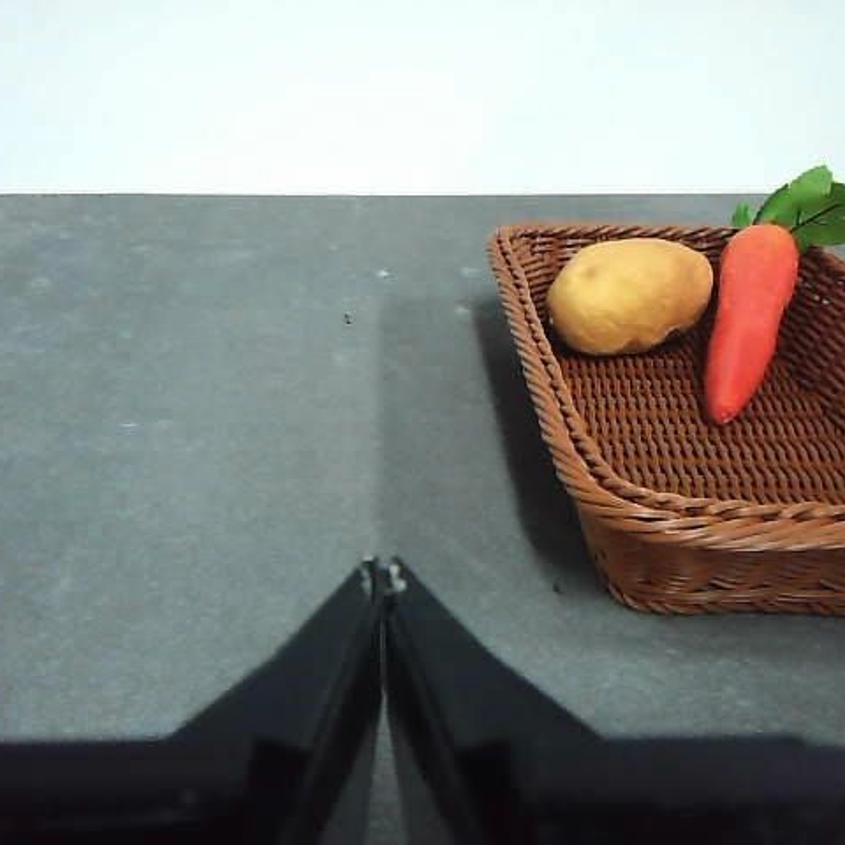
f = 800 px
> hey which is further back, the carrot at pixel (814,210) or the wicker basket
carrot
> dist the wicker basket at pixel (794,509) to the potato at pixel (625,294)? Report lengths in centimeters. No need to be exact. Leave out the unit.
19
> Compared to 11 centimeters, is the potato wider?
No.
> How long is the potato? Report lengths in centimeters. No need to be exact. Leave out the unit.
9
